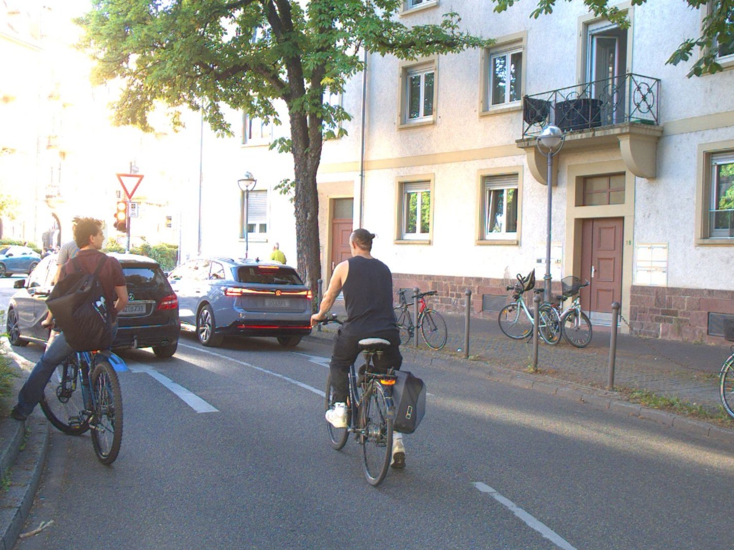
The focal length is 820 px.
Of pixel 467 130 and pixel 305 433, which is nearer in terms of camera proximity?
pixel 305 433

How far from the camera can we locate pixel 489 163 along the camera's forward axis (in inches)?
796

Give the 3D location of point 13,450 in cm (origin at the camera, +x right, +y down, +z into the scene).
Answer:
(-239, 113, 546)

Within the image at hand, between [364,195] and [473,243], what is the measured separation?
4.30 metres

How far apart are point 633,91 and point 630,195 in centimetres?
203

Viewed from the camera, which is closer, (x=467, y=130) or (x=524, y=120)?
(x=524, y=120)

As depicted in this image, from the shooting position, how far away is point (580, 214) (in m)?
17.9

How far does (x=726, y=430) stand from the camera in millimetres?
7887

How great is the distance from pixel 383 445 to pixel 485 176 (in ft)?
49.8

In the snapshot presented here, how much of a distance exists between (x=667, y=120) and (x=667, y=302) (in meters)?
3.37

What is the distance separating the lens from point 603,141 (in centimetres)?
1683

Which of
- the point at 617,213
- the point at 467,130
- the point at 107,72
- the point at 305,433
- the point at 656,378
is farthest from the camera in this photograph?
the point at 467,130

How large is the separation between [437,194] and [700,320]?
8141mm

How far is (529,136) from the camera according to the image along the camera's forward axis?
19.2 metres

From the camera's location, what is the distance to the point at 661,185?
53.1ft

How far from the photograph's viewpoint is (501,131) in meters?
19.9

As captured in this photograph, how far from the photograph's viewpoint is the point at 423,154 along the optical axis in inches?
865

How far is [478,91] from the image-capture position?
2050 cm

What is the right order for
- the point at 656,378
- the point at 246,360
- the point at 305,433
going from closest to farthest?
the point at 305,433, the point at 656,378, the point at 246,360

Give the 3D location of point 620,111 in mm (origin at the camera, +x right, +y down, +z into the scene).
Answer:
(5764, -3569, 18720)

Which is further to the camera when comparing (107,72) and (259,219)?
(259,219)

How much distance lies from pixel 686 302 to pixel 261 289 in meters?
8.01

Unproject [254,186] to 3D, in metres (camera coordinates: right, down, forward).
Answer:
(-3.71, -2.77, 26.71)
